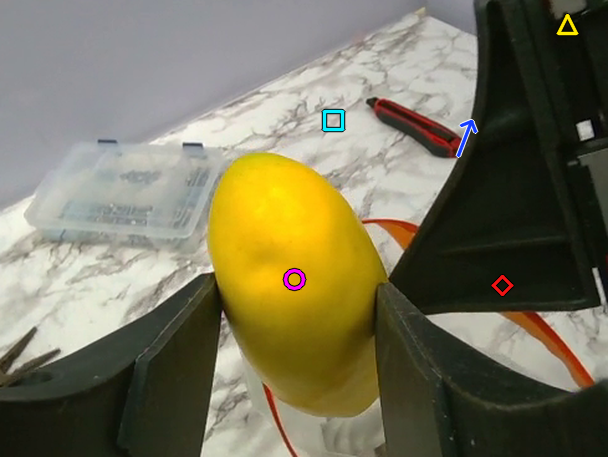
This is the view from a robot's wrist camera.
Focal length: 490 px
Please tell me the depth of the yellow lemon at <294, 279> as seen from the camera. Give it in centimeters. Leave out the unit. 13.0
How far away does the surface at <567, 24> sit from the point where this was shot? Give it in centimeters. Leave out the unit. 12.3
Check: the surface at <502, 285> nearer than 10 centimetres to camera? No.
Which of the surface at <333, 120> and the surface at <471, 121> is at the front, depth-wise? surface at <471, 121>
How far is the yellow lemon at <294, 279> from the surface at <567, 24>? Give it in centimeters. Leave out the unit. 9.7
